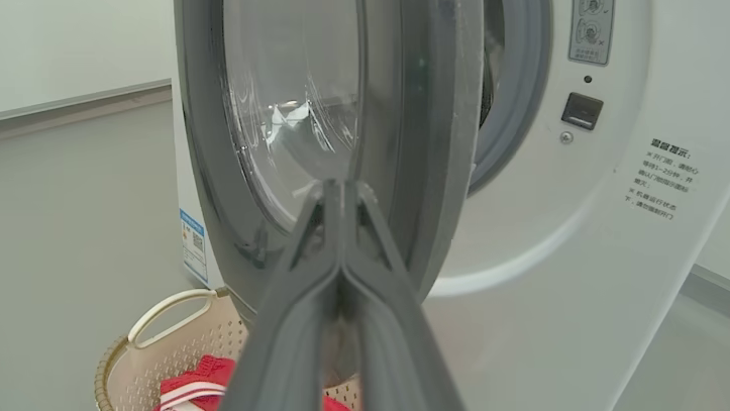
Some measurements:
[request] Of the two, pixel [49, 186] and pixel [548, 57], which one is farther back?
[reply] pixel [49, 186]
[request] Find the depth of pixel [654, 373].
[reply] 76.2 centimeters
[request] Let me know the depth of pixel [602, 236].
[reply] 34.7 centimeters
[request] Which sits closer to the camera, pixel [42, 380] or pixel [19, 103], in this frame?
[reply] pixel [42, 380]
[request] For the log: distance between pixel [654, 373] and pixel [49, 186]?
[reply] 114.5 centimeters
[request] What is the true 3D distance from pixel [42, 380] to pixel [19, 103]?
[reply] 77.5 centimeters
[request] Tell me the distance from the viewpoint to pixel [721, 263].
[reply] 87.2 centimeters
